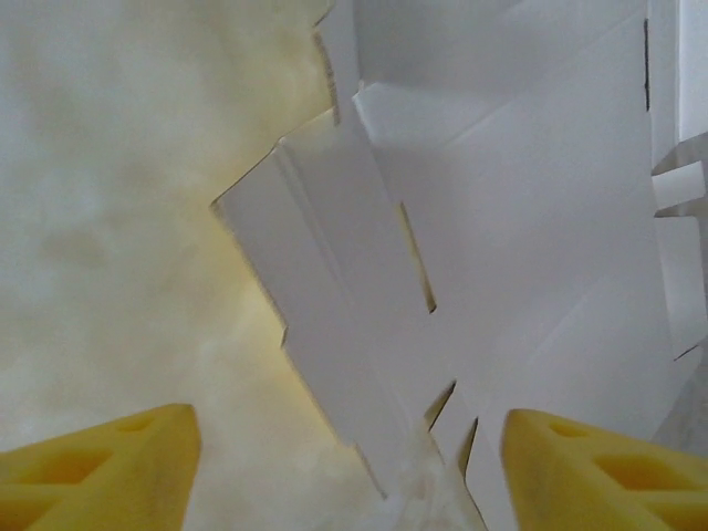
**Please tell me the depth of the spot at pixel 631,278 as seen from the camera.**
28.5 centimeters

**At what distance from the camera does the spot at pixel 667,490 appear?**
6.1 centimeters

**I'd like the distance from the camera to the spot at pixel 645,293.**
30.0 centimeters

